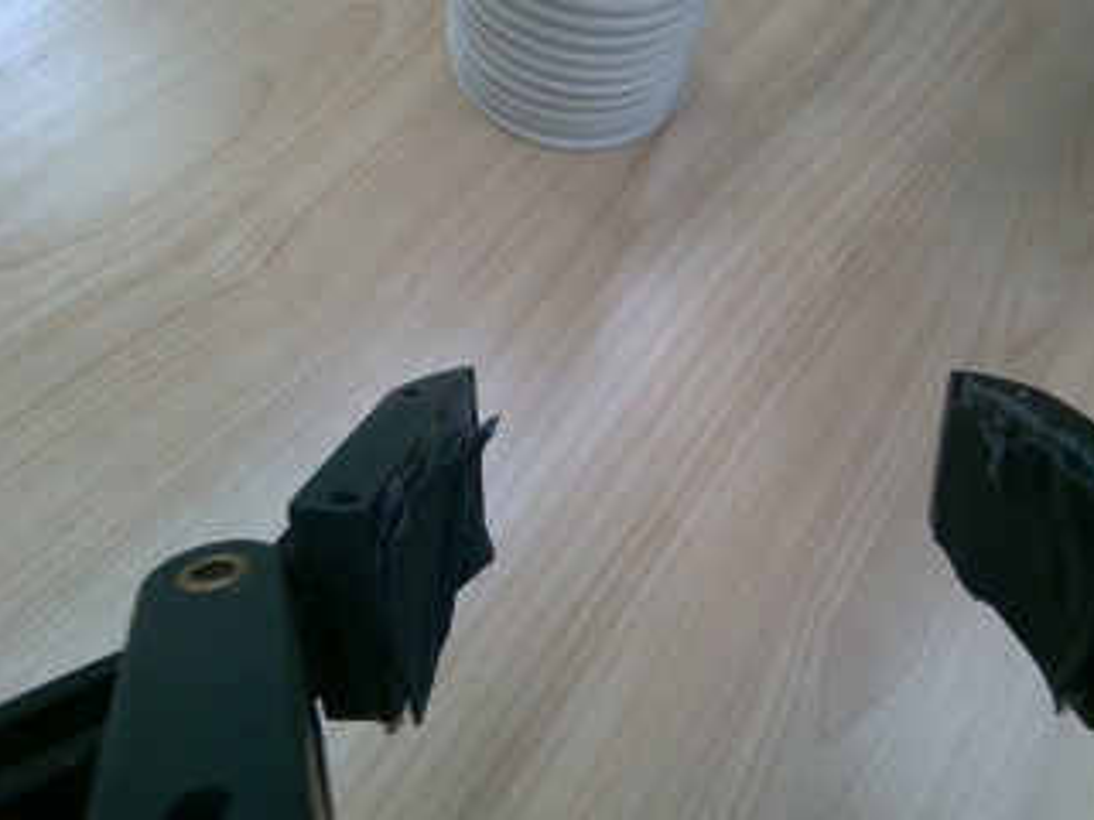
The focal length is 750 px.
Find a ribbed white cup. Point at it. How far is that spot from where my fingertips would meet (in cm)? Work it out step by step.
Where the fingertips would meet: at (702, 423), depth ~ 11.2 cm
Ribbed white cup: at (569, 66), depth ~ 19.6 cm
Forward = object depth - fingertip depth = 19.6 - 11.2 = 8.4 cm
Right of the fingertips ~ -2.8 cm
Down from the fingertips ~ -9.3 cm
Distance = sqrt(forward**2 + right**2 + down**2) = sqrt(8.4**2 + (-2.8)**2 + (-9.3)**2) = 12.8 cm
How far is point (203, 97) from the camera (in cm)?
20.4
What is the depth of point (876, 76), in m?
0.262
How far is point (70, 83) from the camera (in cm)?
19.8
